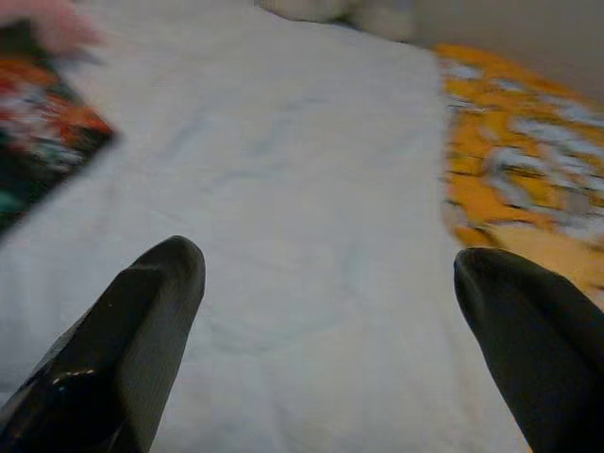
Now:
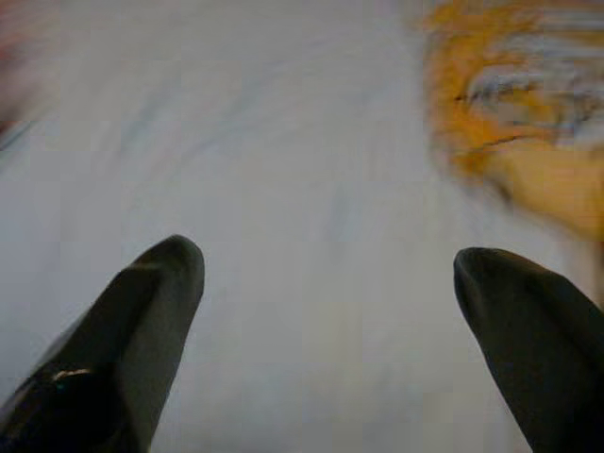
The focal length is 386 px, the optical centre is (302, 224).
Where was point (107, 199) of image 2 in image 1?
[156, 188]
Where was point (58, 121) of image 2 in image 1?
[119, 107]
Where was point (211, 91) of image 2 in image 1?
[257, 107]
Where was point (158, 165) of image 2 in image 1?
[203, 167]
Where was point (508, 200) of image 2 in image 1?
hidden
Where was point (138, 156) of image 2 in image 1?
[186, 154]
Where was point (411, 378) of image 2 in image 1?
[398, 399]
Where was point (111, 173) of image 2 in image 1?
[162, 165]
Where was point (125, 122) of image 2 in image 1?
[177, 120]
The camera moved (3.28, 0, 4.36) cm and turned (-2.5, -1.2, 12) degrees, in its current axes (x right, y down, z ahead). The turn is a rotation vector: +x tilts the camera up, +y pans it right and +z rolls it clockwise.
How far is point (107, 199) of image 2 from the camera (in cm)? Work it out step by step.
In image 1: (156, 188)
Lens distortion: small
With the camera's turn undone = (156, 188) rotated by (2.5, 1.2, -12) degrees = (159, 202)
Disparity in x = 159 - 107 = 52 px
Pixels from centre = 159 - 302 = -143 px
Depth = (focal length * move right - pixels from centre * move ahead) / disparity = (386 * 3.28 - (-143) * 4.36) / 52 = (1266.08 - (-623.48)) / 52 = 1889.56 / 52 = 36.3 cm
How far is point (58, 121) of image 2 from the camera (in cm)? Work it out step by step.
In image 1: (119, 107)
Lens distortion: small
With the camera's turn undone = (119, 107) rotated by (2.5, 1.2, -12) degrees = (105, 130)
Disparity in x = 105 - 58 = 47 px
Pixels from centre = 105 - 302 = -197 px
Depth = (focal length * move right - pixels from centre * move ahead) / disparity = (386 * 3.28 - (-197) * 4.36) / 47 = (1266.08 - (-858.92)) / 47 = 2125 / 47 = 45.2 cm
